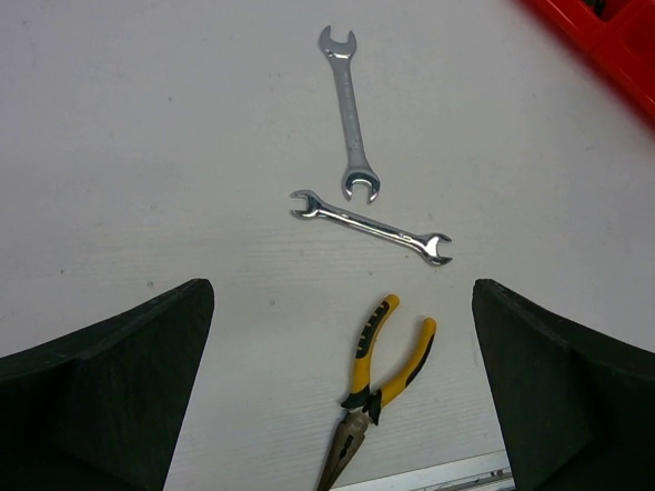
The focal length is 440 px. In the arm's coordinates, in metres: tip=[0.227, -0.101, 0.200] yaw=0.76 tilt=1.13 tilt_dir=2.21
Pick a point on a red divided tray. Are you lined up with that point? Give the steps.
Red divided tray: pixel (625, 40)
Spot straight below the gripper: (288, 319)
Gap right in the image ≈ 0.320 m
Gap up in the image ≈ 0.276 m
Image right, in the arm's axes = (cos(yaw), sin(yaw)) = (cos(0.76), sin(0.76)) = (0.725, 0.689)
Image up, in the arm's axes = (-sin(yaw), cos(yaw)) = (-0.689, 0.725)
Move = gap right × image right + gap up × image up = 0.320 × (0.725, 0.689) + 0.276 × (-0.689, 0.725) = (0.042, 0.421) m
Goal = tip + move = (0.227, -0.101) + (0.042, 0.421) = (0.269, 0.320) m
Length of the move = √(0.042² + 0.421²) = 0.423 m
Lined up (within 0.02 m)? 0.423 ≥ 0.02, so no
